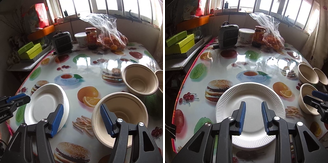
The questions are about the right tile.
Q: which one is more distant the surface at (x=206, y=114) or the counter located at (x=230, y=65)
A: The counter located at (x=230, y=65), it's more distant.
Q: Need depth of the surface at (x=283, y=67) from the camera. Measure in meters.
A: I'd estimate 0.348 meters.
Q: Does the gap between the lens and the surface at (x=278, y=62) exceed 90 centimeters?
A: no
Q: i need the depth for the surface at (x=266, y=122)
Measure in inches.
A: I'd estimate 2.9 inches.
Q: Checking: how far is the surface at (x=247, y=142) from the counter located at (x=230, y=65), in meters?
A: Just about 0.277 meters.
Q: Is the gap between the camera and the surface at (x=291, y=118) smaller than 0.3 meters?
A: yes
